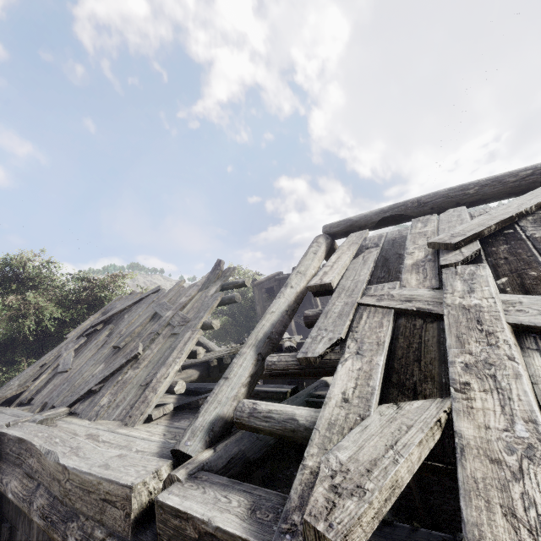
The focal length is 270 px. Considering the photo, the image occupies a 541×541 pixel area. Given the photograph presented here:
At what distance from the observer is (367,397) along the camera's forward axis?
6.03 feet

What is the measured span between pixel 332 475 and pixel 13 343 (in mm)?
17878

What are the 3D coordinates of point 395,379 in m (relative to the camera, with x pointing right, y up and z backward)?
(0.89, -0.78, -1.93)

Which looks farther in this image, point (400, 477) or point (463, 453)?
point (463, 453)

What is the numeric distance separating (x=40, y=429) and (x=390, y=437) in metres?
5.49

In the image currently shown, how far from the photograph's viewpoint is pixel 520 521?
1068mm

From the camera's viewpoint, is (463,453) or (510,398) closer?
(463,453)

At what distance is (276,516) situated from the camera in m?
1.64

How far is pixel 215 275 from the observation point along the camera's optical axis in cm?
755

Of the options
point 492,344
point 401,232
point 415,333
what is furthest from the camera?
point 401,232

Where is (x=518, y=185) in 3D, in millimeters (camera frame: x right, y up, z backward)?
(3934, 1347, -4289)

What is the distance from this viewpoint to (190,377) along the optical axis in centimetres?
802

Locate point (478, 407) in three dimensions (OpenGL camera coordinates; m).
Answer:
(1.15, -0.76, -1.50)

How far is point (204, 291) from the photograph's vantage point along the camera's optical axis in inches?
291

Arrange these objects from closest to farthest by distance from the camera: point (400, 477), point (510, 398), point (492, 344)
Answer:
1. point (400, 477)
2. point (510, 398)
3. point (492, 344)

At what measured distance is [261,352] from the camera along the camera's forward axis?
362 cm

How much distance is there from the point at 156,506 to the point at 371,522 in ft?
5.87

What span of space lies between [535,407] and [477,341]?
533mm

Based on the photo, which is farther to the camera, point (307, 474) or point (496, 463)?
point (307, 474)

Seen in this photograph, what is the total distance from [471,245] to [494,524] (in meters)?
2.67

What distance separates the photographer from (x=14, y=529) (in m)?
3.88

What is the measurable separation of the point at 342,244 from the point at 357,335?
282 centimetres

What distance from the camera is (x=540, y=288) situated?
2158 mm
